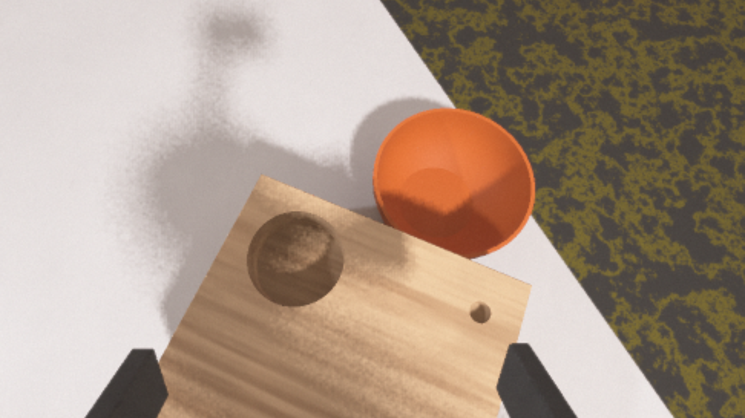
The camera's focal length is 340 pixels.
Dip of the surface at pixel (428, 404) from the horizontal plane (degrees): 0
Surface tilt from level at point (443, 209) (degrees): 0
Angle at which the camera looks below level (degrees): 71
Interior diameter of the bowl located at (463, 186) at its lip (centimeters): 10.1
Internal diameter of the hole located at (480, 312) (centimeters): 1.1
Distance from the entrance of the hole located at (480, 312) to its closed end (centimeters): 0.8
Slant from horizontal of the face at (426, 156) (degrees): 45
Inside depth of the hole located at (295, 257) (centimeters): 2.5
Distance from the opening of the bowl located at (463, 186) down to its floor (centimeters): 4.5
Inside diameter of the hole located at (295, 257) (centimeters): 4.9
